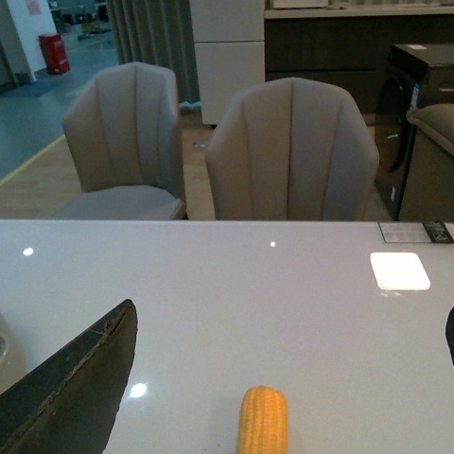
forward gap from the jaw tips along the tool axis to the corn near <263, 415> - 6.2 in
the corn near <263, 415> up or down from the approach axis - down
